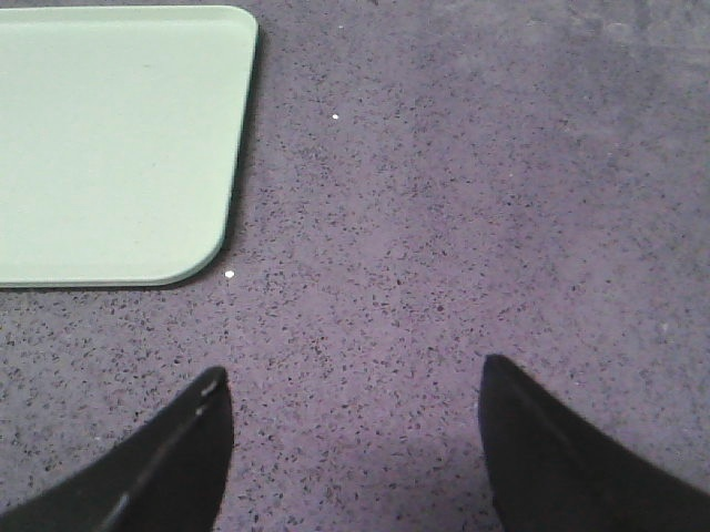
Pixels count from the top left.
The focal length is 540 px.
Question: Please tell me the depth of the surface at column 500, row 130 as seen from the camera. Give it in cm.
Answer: 36.7 cm

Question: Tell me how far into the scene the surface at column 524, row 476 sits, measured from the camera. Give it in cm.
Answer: 9.0 cm

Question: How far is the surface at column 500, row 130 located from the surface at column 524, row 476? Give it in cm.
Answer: 31.0 cm

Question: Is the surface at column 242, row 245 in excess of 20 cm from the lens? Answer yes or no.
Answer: Yes

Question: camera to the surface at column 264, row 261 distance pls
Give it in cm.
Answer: 30.8 cm

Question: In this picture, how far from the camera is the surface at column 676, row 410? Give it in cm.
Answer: 25.4 cm

